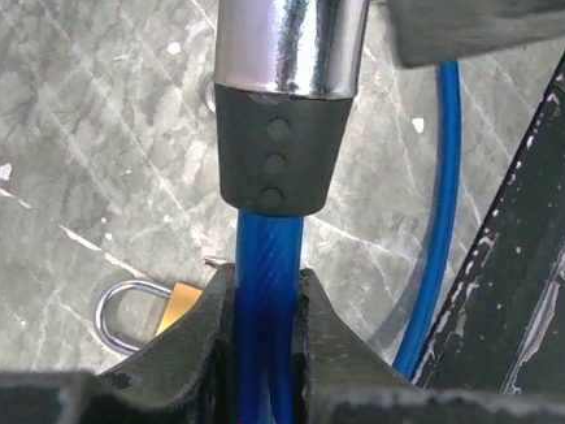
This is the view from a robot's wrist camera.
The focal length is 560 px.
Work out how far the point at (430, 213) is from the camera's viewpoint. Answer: 359mm
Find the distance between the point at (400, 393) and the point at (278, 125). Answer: 59mm
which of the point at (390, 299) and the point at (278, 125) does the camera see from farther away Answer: the point at (390, 299)
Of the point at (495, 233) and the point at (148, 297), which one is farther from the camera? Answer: the point at (495, 233)
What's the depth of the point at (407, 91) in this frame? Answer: 363mm
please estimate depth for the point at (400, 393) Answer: 34mm
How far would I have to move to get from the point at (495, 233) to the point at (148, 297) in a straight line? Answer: 227mm
